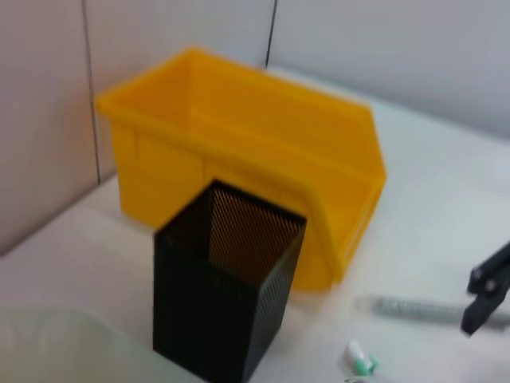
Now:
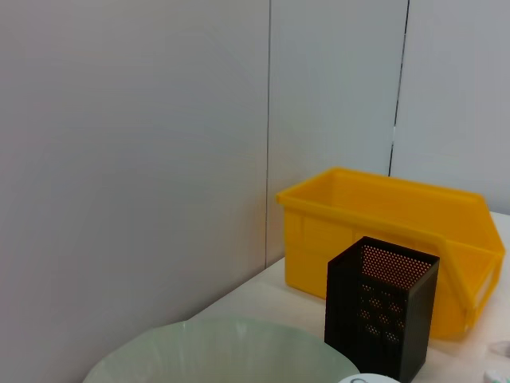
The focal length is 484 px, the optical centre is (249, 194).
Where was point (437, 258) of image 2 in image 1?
[305, 220]
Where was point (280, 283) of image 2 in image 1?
[114, 211]
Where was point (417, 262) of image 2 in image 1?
[280, 220]
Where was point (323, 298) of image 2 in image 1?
hidden
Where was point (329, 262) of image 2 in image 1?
[155, 233]
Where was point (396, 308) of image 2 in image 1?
[242, 305]
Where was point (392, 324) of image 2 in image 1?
[236, 321]
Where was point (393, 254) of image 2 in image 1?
[250, 207]
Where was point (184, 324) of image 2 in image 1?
out of view
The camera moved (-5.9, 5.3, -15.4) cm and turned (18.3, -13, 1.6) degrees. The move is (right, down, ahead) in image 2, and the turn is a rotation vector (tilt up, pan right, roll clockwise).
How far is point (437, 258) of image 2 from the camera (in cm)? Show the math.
Same point in image 1: (305, 220)
Lens distortion: small
With the camera's turn undone = (305, 220) rotated by (-18.3, 13, -1.6) degrees = (434, 387)
Disparity in y = 387 − 258 = 129 px
Pixels from centre = 387 − 194 = 193 px
Depth = (focal length × move down − pixels from centre × move ahead) ÷ disparity = (484 × 5.3 − 193 × (-15.4)) ÷ 129 = (2565.2 − (-2972.2)) ÷ 129 = 5537.4 ÷ 129 = 42.9 cm
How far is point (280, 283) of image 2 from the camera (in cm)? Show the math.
Same point in image 1: (114, 211)
Lens distortion: small
With the camera's turn undone = (114, 211) rotated by (-18.3, 13, -1.6) degrees = (226, 372)
Disparity in y = 372 − 283 = 89 px
Pixels from centre = 372 − 194 = 178 px
Depth = (focal length × move down − pixels from centre × move ahead) ÷ disparity = (484 × 5.3 − 178 × (-15.4)) ÷ 89 = (2565.2 − (-2741.2)) ÷ 89 = 5306.4 ÷ 89 = 59.6 cm
